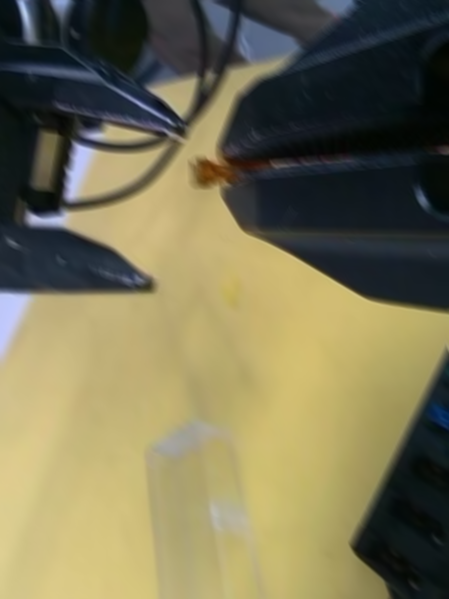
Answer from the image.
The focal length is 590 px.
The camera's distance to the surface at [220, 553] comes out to 26.5 centimetres.
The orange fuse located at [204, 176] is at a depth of 10.0 centimetres.
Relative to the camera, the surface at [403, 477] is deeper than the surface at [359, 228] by 14.0 centimetres.
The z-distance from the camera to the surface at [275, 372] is 28.5 centimetres.
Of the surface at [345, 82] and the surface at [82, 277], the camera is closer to the surface at [345, 82].
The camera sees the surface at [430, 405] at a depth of 20.6 centimetres.
